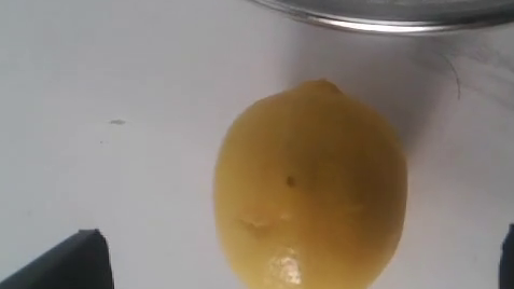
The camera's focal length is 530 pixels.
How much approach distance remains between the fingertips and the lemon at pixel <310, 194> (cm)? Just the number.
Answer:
1.8
